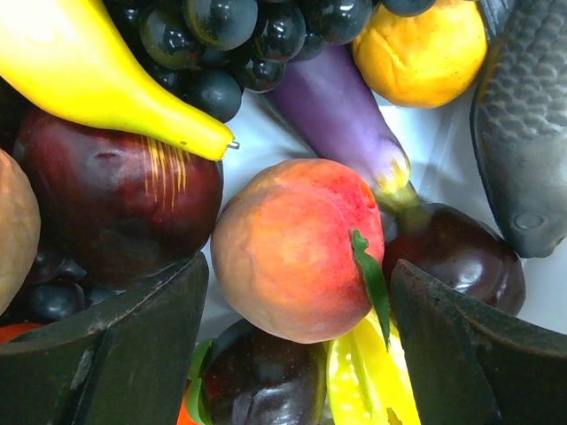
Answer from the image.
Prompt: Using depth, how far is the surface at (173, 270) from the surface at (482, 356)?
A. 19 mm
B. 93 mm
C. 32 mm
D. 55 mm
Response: B. 93 mm

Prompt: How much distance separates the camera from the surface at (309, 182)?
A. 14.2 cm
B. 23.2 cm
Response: A. 14.2 cm

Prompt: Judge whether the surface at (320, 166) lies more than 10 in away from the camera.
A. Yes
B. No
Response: B. No

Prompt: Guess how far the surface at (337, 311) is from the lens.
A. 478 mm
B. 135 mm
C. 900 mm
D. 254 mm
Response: B. 135 mm

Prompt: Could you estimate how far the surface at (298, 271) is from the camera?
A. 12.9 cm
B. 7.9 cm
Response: A. 12.9 cm

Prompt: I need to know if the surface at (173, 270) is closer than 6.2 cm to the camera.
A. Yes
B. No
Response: B. No

